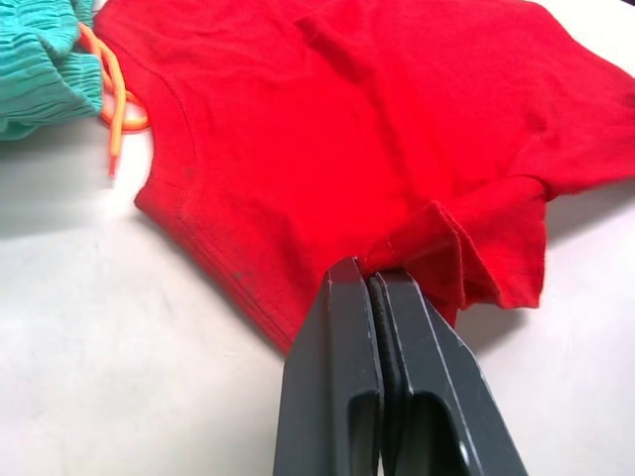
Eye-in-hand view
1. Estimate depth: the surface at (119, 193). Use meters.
0.168
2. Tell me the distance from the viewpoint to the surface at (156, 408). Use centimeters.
12.2
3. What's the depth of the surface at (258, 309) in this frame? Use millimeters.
141
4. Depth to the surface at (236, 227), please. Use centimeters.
15.7
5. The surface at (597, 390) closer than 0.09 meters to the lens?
No
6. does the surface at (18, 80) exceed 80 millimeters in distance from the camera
Yes
